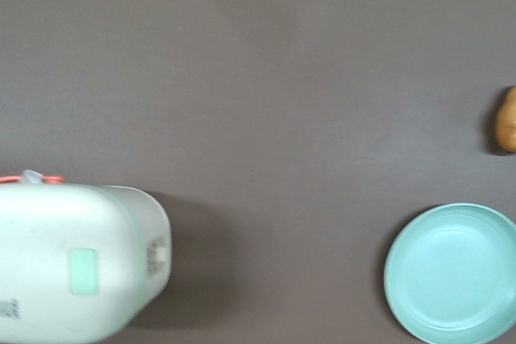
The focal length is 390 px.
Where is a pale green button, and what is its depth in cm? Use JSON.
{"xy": [83, 259], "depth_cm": 36.8}
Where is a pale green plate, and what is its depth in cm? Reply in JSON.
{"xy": [459, 272], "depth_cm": 53.6}
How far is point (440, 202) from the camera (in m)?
0.54
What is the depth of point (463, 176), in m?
0.53
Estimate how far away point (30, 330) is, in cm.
38.1
